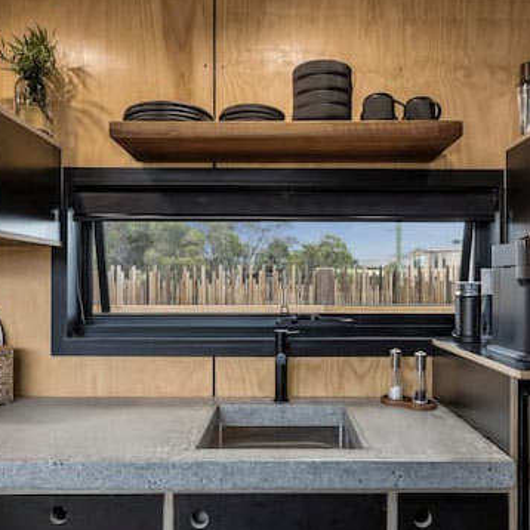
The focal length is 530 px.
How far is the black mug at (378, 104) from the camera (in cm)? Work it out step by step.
Opposite edges: (361, 106), (396, 106)
Physical span ≈ 11.1 cm
Span in the image = 396 - 361 = 35 px
Distance from the camera = focal length · physical span / span in the image = 530 · 11.1 / 35 = 168.1 cm
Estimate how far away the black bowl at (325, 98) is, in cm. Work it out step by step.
Opposite edges: (294, 98), (350, 97)
Physical span ≈ 17.8 cm
Span in the image = √((350 - 294)² + (98 - 97)²) = 56 px
Distance from the camera = focal length · physical span / span in the image = 530 · 17.8 / 56 = 168.5 cm
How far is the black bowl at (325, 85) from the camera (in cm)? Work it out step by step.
Opposite edges: (293, 85), (350, 82)
Physical span ≈ 18.3 cm
Span in the image = √((350 - 293)² + (85 - 82)²) = 57 px
Distance from the camera = focal length · physical span / span in the image = 530 · 18.3 / 57 = 170.2 cm
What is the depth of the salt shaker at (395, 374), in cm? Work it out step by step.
Opposite edges: (395, 347), (395, 401)
Physical span ≈ 19.1 cm
Span in the image = 401 - 347 = 54 px
Distance from the camera = focal length · physical span / span in the image = 530 · 19.1 / 54 = 187.5 cm
